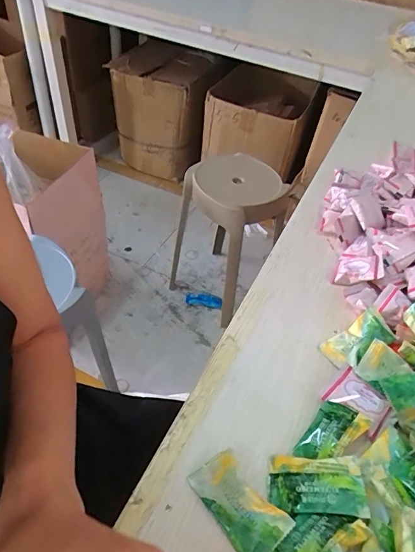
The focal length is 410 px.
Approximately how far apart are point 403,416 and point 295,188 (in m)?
1.32

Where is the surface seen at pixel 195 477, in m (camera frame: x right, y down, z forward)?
(-0.009, 0.150, 0.308)

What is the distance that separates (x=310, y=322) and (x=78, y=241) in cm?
104.2

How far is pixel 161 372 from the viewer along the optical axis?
4.159 ft

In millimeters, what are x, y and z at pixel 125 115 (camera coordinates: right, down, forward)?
(-401, -782, 2009)

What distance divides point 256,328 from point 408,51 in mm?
1074

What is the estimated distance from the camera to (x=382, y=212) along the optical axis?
52.5cm

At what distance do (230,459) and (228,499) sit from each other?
26 mm

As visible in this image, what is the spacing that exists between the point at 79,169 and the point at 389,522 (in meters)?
1.18

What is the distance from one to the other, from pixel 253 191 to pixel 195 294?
0.46 metres

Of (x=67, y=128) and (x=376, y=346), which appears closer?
(x=376, y=346)

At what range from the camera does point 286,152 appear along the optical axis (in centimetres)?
161.1

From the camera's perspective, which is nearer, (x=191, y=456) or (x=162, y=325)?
(x=191, y=456)

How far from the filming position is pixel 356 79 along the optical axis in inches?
45.89

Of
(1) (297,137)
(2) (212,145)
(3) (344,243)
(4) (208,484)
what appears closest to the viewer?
(4) (208,484)

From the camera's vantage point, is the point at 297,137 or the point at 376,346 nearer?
the point at 376,346

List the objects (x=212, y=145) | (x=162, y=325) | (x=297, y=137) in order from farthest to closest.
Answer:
(x=212, y=145), (x=297, y=137), (x=162, y=325)

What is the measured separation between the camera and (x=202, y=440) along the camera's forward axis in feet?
1.09

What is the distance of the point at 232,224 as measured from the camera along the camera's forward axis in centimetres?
111.5

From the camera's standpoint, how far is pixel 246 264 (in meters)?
1.64

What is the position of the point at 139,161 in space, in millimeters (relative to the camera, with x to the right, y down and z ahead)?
(-344, -579, 2093)

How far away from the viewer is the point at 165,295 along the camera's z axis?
1473mm

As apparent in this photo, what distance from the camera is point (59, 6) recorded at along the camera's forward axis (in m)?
1.53
